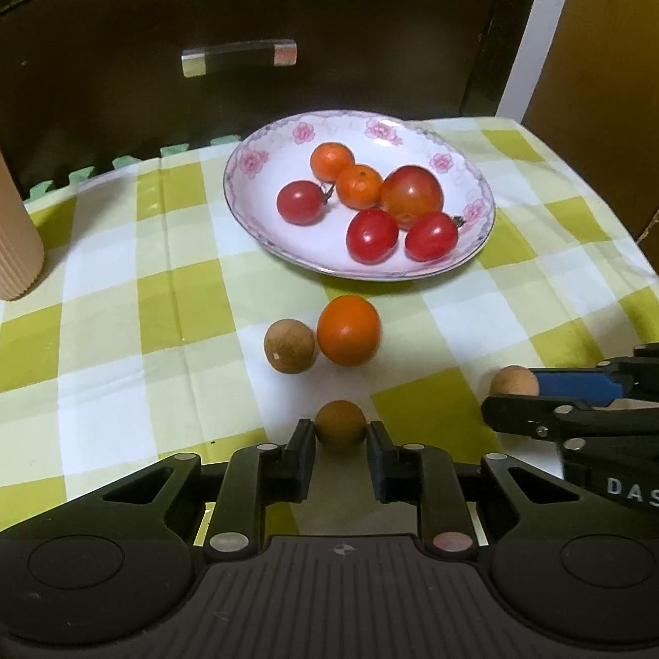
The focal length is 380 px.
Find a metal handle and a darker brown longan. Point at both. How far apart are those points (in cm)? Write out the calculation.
Metal handle: at (239, 52), depth ~ 21.4 cm
Darker brown longan: at (339, 424), depth ~ 15.3 cm
Difference in the image plane ~ 26.2 cm
Depth difference = 21.4 - 15.3 = 6.1 cm
Distance = sqrt(difference in the image plane**2 + depth difference**2) = sqrt(26.2**2 + 6.1**2) = 26.9 cm
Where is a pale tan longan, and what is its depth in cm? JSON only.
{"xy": [513, 380], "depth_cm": 16.5}
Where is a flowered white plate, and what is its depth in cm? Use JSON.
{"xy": [477, 240], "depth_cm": 21.1}
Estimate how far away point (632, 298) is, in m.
0.247
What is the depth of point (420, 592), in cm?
4.9
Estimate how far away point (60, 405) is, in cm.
16.1
